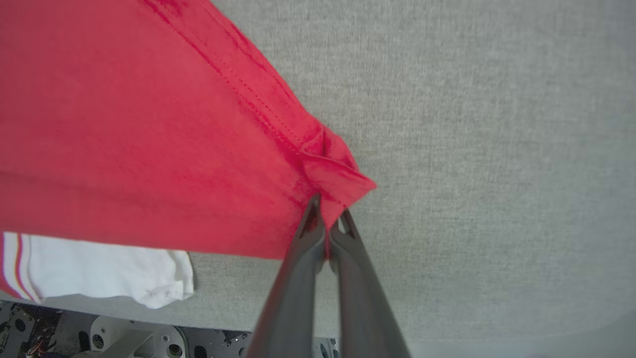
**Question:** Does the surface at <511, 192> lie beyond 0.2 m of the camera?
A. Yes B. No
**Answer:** B

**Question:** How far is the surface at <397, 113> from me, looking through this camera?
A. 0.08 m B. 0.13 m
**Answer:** B

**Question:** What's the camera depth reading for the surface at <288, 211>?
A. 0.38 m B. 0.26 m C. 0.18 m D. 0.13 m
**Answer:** D

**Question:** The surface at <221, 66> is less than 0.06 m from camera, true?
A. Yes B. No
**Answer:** B

